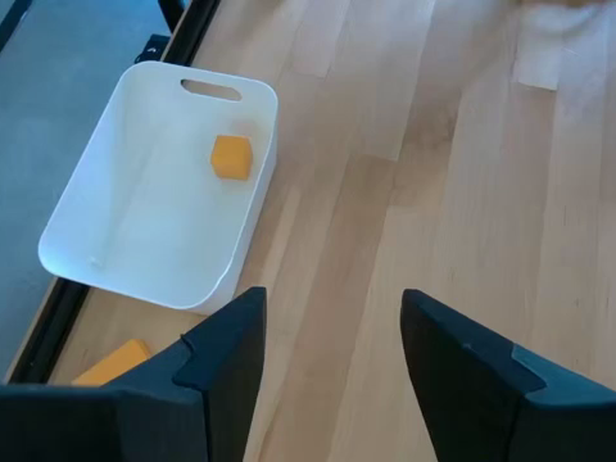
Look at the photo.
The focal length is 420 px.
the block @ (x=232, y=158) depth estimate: 0.39 m.
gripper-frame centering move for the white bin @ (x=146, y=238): 0.15 m to the left and 0.08 m down.
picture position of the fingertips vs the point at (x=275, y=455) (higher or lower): Higher.
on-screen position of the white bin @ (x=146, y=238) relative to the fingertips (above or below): Above.
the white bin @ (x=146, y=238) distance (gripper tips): 0.32 m.
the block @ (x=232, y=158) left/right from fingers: 0.07 m to the left.
